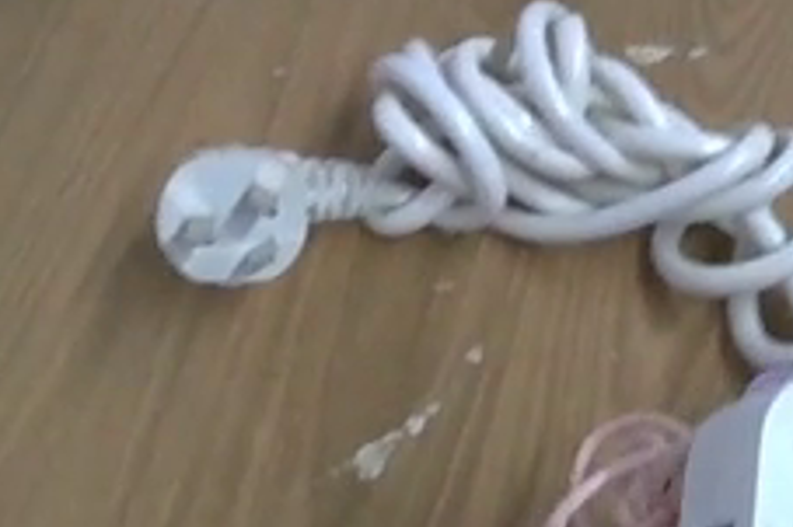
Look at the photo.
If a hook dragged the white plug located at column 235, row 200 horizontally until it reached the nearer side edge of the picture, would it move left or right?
left
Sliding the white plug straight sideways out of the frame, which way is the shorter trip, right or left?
left
